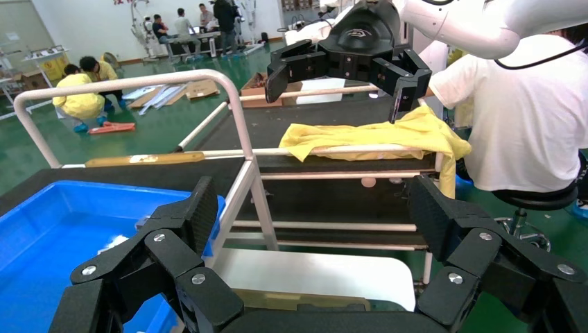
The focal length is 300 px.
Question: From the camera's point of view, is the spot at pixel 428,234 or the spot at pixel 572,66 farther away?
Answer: The spot at pixel 572,66 sits farther back.

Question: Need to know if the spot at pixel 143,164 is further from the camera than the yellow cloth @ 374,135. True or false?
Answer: false

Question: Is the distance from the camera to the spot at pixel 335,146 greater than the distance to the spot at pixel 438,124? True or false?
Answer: false

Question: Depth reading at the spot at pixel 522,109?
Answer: Around 4.1 feet.

